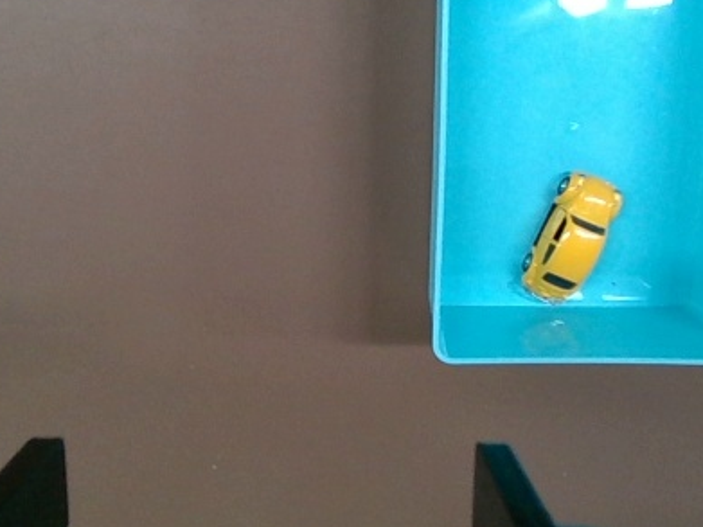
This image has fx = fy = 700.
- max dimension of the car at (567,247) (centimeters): 10.7
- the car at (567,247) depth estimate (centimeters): 54.2
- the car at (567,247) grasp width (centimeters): 4.9
